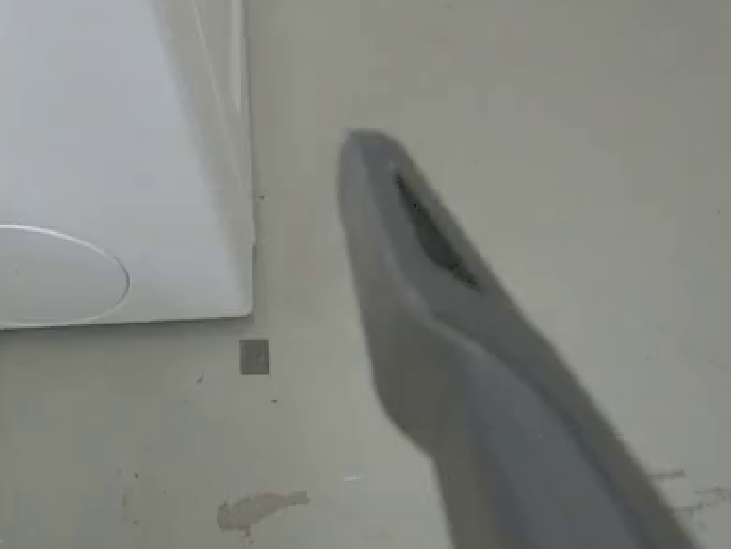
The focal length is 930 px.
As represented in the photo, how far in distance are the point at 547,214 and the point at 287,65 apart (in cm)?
19.4

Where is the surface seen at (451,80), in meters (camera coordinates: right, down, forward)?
(0.054, -0.125, 0.613)

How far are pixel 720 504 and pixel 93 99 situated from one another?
0.34 metres

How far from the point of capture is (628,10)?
632mm

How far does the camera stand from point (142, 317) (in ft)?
1.62

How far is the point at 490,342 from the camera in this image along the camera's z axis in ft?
0.28

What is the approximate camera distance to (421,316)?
0.293ft

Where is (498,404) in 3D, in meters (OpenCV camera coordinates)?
(0.010, 0.010, 0.082)

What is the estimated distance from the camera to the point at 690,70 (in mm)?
607

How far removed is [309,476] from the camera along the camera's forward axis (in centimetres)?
49.6

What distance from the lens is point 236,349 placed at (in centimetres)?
52.8

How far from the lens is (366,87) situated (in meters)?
0.61

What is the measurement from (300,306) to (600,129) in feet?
0.68

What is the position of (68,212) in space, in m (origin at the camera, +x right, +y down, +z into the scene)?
(-0.128, -0.025, 0.392)

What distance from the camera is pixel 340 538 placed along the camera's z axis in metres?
0.48
